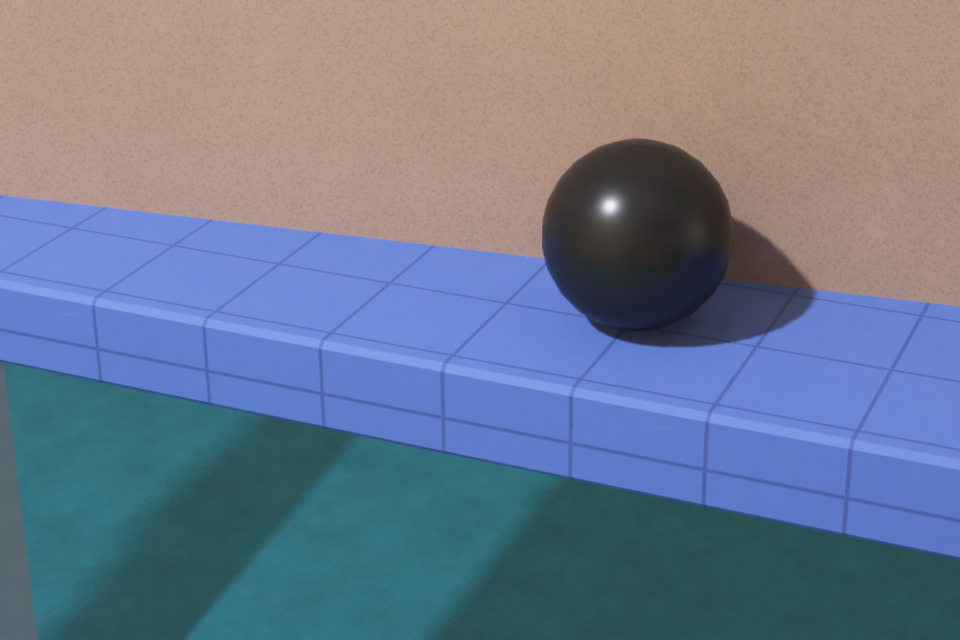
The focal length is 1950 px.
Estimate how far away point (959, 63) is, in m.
0.568
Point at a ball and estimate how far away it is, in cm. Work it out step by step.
Location: (637, 234)
Edge pixels: (542, 235), (733, 235)
Span in pixels = 733 − 542 = 191 px
Real span ≈ 5.5 cm
Distance = focal length × real span / span in pixels = 1950 × 5.5 / 191 = 56.2 cm
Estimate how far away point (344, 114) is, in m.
0.636
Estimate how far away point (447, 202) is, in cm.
63.8
